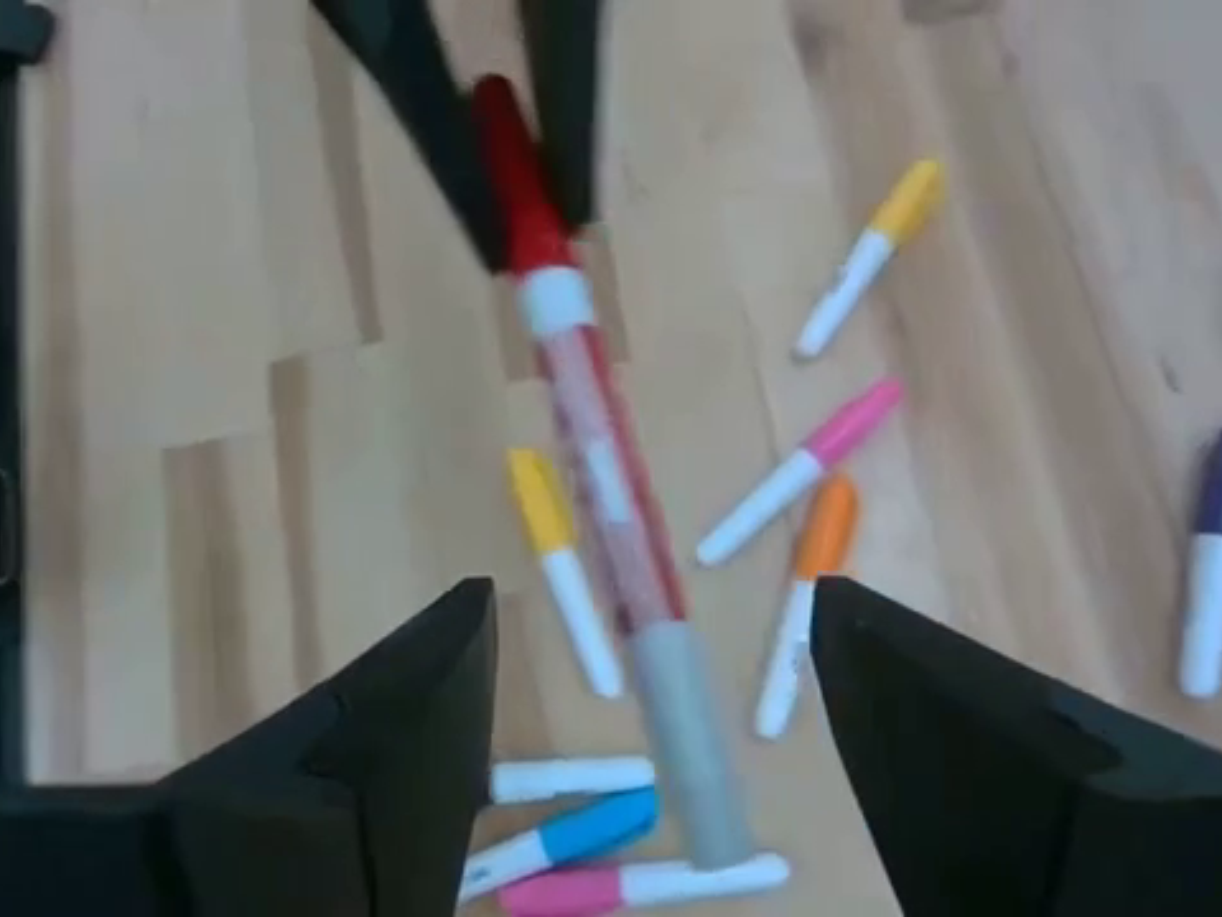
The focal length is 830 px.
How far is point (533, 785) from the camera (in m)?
0.26
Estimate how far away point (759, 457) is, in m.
0.29
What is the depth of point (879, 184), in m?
0.31
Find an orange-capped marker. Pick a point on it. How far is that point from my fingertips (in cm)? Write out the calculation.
Where the fingertips would meet: pixel (654, 604), depth ≈ 10.9 cm
Orange-capped marker: pixel (831, 526), depth ≈ 27.2 cm
Forward = object depth − fingertip depth = 27.2 − 10.9 = 16.3 cm
Right of the fingertips ≈ 7.4 cm
Down from the fingertips ≈ 0.2 cm
Straight-line distance = √(forward² + right² + down²) = √(16.3² + 7.4² + 0.2²) = 17.9 cm
